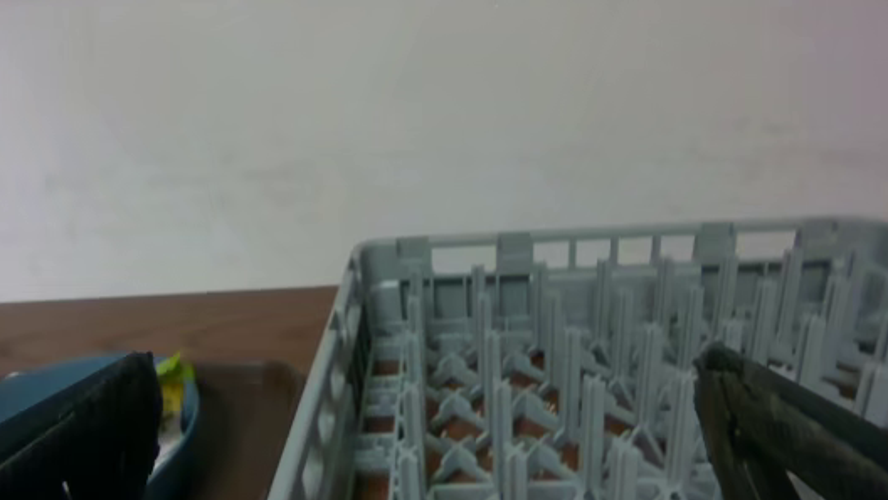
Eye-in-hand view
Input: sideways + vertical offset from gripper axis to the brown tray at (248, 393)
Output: Left by 0.146 meters, down by 0.272 meters.
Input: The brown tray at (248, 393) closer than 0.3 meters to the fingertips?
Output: No.
